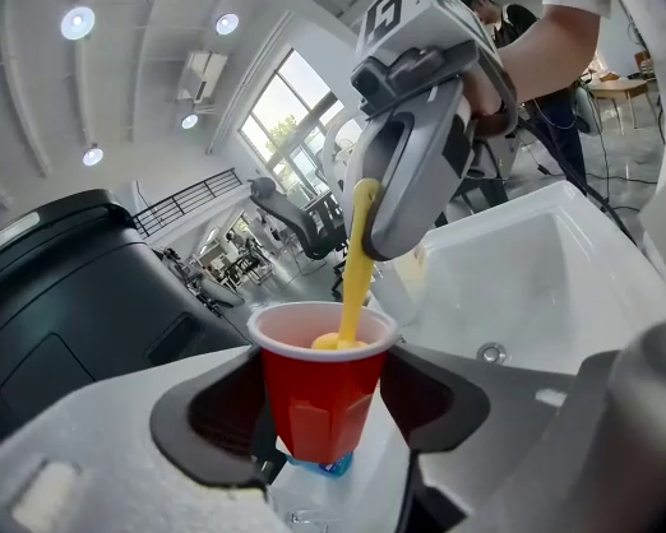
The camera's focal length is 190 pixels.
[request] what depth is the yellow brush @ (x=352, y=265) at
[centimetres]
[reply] 9.9
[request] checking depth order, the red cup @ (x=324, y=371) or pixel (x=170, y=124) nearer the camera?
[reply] red cup @ (x=324, y=371)
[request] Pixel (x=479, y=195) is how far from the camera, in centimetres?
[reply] 108.8
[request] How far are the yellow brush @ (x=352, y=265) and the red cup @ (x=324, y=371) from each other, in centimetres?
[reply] 5.2
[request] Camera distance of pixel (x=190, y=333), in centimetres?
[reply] 31.5
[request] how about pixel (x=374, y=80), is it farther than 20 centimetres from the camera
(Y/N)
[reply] N
